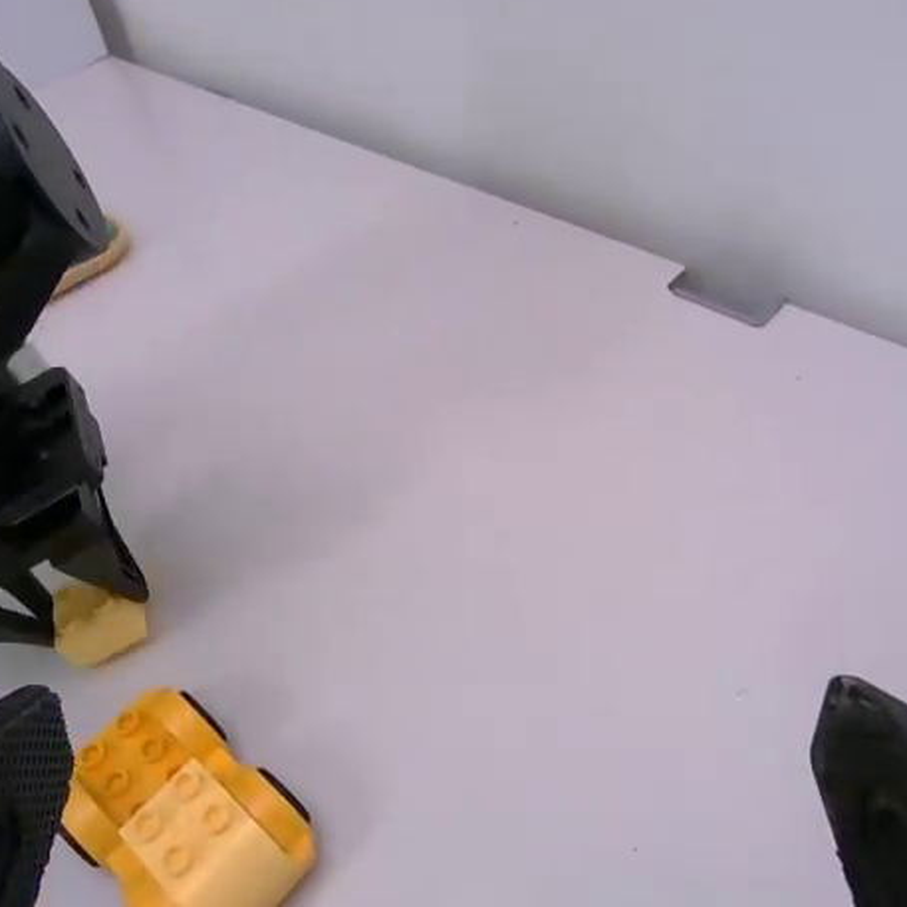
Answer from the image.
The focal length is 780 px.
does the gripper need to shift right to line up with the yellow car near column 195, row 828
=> no
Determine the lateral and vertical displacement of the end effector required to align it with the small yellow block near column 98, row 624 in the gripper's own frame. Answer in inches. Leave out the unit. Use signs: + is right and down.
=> [-5.6, 5.5]
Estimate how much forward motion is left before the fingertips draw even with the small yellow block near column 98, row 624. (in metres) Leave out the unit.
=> 0.189
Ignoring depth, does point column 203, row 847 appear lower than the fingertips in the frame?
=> yes
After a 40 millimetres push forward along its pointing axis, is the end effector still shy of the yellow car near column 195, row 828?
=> yes
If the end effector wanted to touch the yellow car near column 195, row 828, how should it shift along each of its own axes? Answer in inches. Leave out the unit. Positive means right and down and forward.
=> [-3.1, 5.9, 4.0]
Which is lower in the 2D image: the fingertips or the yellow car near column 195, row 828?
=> the yellow car near column 195, row 828
